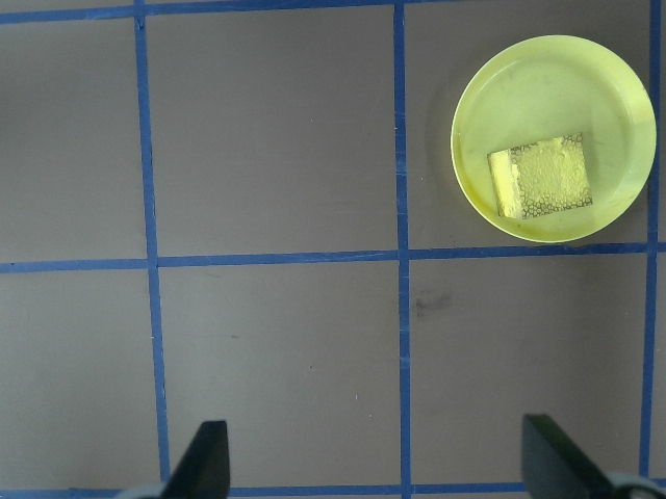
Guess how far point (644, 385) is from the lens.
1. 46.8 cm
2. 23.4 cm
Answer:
1.
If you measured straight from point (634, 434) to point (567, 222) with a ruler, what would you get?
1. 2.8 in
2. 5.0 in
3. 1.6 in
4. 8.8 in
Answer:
4.
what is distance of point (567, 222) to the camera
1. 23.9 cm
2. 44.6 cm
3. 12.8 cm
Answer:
2.
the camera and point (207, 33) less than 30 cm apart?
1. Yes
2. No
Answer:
2.
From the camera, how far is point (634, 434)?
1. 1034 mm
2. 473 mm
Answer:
2.
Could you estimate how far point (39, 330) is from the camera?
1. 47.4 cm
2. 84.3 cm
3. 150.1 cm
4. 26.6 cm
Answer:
1.
